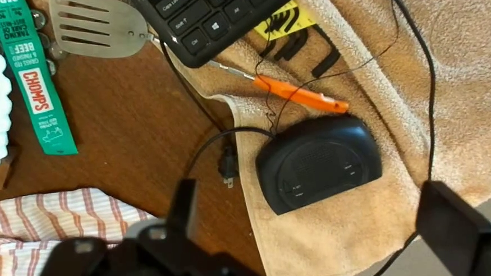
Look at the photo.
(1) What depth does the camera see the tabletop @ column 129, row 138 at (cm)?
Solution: Close to 46.8 centimeters.
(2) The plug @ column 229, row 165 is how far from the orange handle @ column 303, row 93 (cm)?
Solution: Estimated: 11.7 centimeters.
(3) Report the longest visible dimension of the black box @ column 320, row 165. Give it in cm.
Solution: Somewhere around 13.3 centimeters.
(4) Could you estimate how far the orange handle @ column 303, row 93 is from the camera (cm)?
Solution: It's 42.8 centimeters away.
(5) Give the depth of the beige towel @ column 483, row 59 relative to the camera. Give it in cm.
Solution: That's 45.4 centimeters.
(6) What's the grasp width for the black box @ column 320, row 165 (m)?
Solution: Around 0.093 meters across.
